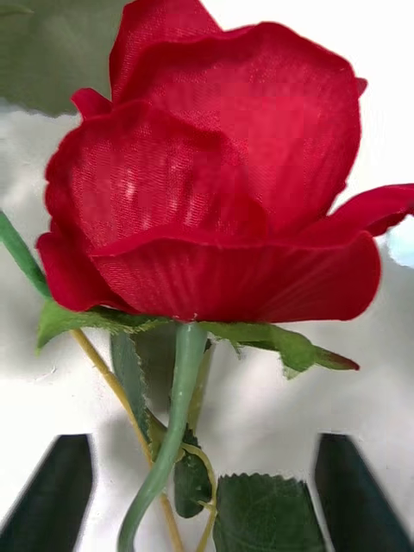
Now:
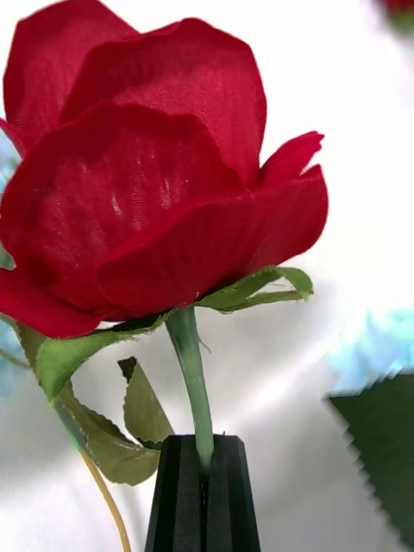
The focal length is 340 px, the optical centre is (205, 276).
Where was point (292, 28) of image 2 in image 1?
out of view
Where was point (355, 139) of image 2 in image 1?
out of view
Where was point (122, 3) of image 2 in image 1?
out of view
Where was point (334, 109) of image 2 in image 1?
out of view
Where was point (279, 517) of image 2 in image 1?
[301, 413]
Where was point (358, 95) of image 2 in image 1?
out of view
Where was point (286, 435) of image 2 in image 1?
hidden
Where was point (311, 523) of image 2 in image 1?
[341, 419]
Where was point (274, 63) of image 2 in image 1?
out of view
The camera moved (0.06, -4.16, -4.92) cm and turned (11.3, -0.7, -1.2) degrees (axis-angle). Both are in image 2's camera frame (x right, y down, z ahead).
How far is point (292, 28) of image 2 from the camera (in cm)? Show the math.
Same point in image 1: out of view, so can't triangulate
Depth ≈ 21.9 cm
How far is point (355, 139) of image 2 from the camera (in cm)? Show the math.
Same point in image 1: out of view, so can't triangulate
Depth ≈ 21.0 cm
